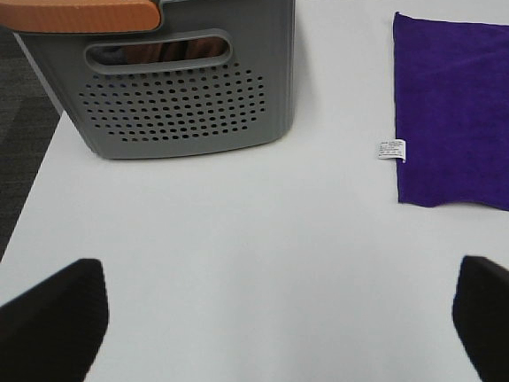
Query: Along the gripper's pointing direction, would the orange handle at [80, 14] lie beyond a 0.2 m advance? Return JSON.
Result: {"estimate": true}
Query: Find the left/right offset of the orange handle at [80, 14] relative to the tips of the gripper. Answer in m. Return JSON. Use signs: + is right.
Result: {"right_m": -0.148}
